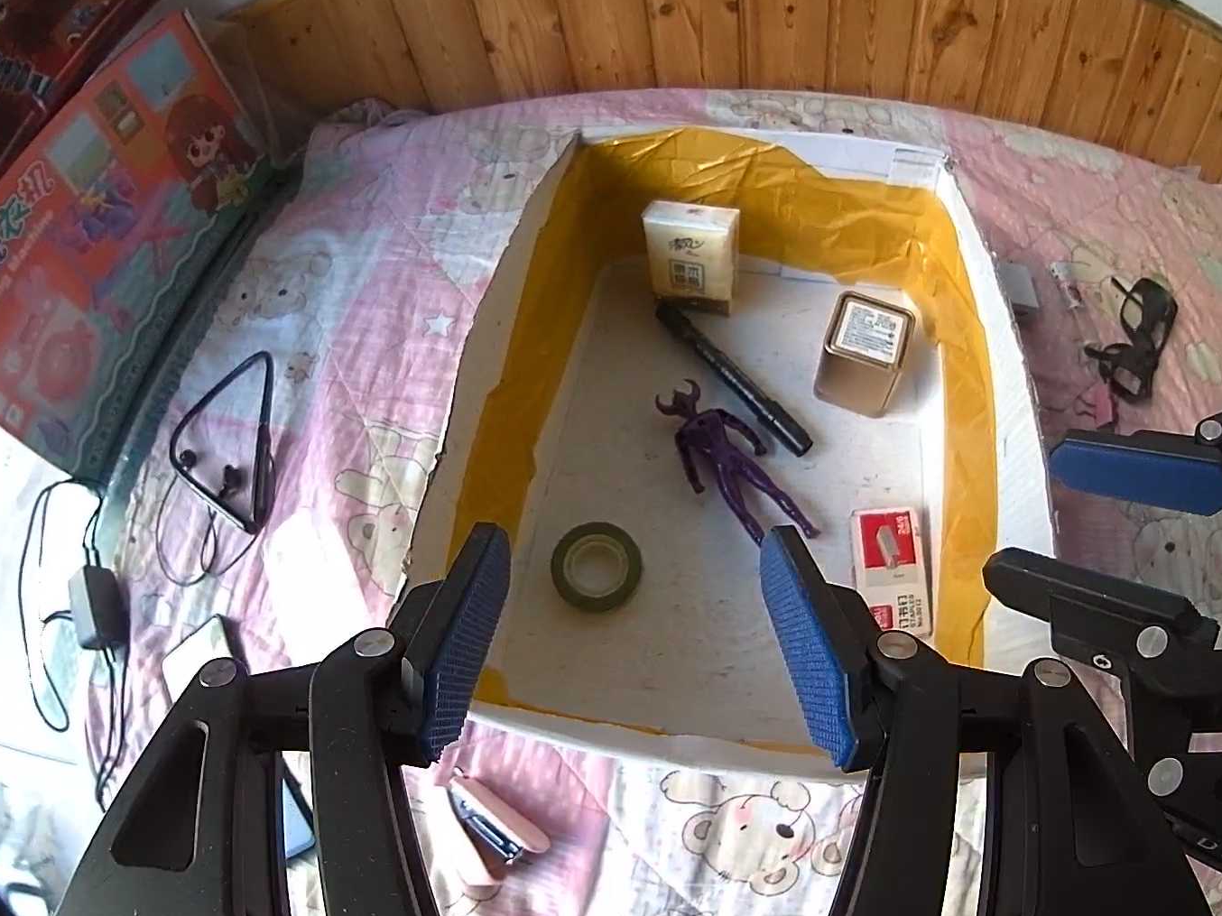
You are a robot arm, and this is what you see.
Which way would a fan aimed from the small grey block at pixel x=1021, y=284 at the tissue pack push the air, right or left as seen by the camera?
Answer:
left
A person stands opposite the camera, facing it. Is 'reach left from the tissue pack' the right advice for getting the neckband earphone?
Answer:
no
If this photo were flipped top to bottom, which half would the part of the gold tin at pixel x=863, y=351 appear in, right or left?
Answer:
right
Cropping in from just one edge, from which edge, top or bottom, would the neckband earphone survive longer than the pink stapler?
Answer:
bottom
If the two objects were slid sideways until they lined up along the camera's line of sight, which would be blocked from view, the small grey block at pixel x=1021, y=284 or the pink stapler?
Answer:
the small grey block
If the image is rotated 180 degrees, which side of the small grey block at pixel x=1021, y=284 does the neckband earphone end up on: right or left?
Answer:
right
